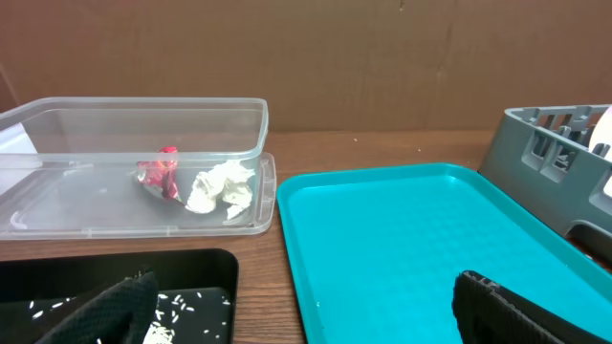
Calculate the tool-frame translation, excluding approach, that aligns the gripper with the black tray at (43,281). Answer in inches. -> Go 8.8 inches to the left and 5.0 inches down.
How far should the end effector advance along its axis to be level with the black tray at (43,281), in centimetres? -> 12.4 centimetres more.
